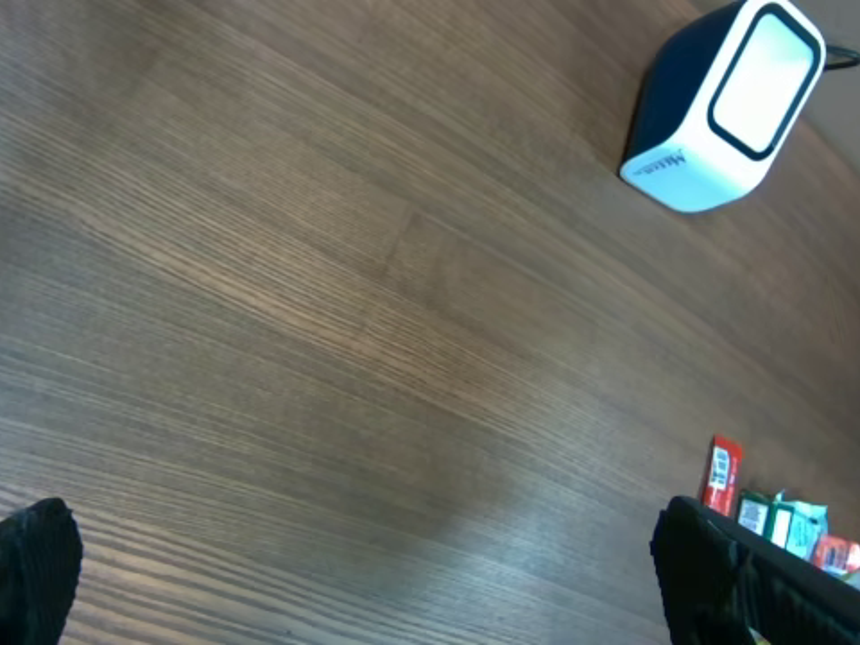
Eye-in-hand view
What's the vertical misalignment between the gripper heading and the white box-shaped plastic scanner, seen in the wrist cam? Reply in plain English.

Just 0.057 meters up.

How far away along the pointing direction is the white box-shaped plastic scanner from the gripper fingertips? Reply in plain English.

About 0.334 meters, forward only.

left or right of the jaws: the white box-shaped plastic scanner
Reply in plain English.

That's right.

